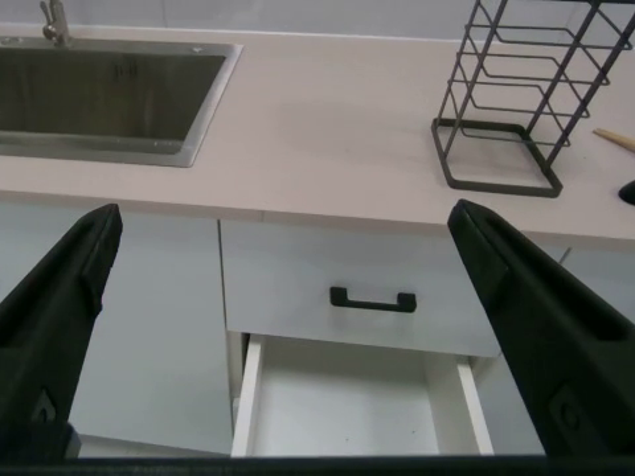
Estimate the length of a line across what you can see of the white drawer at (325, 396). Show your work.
Actual size: about 32.2 cm
Edge pixels: (241, 396), (476, 396)
Size in the image = 476 - 241 = 235 px
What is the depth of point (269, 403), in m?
0.712
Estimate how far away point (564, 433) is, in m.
0.083
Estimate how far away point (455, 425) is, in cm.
61.5
